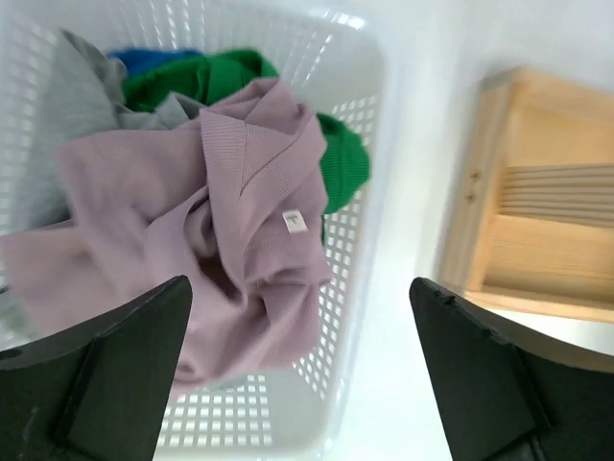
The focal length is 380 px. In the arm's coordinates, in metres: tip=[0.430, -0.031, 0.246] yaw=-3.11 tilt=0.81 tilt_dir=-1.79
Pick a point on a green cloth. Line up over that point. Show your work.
Green cloth: pixel (207, 79)
Going straight down, the gripper lands at: (270, 252)
Error right in the picture ≈ -0.037 m
Error up in the picture ≈ 0.120 m
Picture right, in the arm's axes = (cos(yaw), sin(yaw)) = (cos(-3.11), sin(-3.11)) = (-1.000, -0.032)
Picture up, in the arm's axes = (-sin(yaw), cos(yaw)) = (0.032, -1.000)
Move = error right × picture right + error up × picture up = -0.037 × (-1.000, -0.032) + 0.120 × (0.032, -1.000) = (0.041, -0.119) m
New position = tip + move = (0.430, -0.031) + (0.041, -0.119) = (0.471, -0.150) m
Distance to move = √(0.041² + (-0.119)²) = 0.126 m
Lined up before moving (within 0.02 m)? 0.126 ≥ 0.02, so no
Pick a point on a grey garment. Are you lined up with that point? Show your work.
Grey garment: pixel (82, 101)
Going straight down, the gripper lands at: (270, 252)
Error right in the picture ≈ -0.110 m
Error up in the picture ≈ 0.091 m
Picture right, in the arm's axes = (cos(yaw), sin(yaw)) = (cos(-3.11), sin(-3.11)) = (-1.000, -0.032)
Picture up, in the arm's axes = (-sin(yaw), cos(yaw)) = (0.032, -1.000)
Move = error right × picture right + error up × picture up = -0.110 × (-1.000, -0.032) + 0.091 × (0.032, -1.000) = (0.113, -0.087) m
New position = tip + move = (0.430, -0.031) + (0.113, -0.087) = (0.543, -0.118) m
Distance to move = √(0.113² + (-0.087)²) = 0.143 m
Lined up (within 0.02 m)? 0.143 ≥ 0.02, so no
